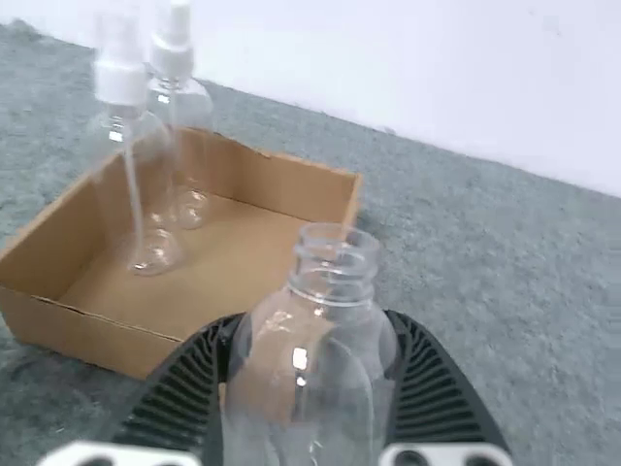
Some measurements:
What's the depth to the spot at column 314, row 148? Use cm.
Close to 35.3 cm.
Depth reading at the spot at column 561, row 208? Use cm.
33.2 cm.
Estimate the camera's range to the spot at column 589, row 415. Use cm.
I'd say 22.7 cm.
What's the z-distance of the spot at column 277, row 141 from the camera? Use cm.
Close to 35.6 cm.
whats closer to the camera the spot at column 285, row 412 or the spot at column 515, row 242
The spot at column 285, row 412 is closest.
Checking: how far is the spot at column 35, row 412 from my camera right now? Use cm.
About 20.1 cm.
what's the real distance the spot at column 35, row 412 to the spot at column 314, row 148
Use cm.
25.0 cm or so.
Based on this photo, what's the distance between the spot at column 515, row 242 and the spot at column 277, row 141? Use cm.
Best guess: 19.3 cm.
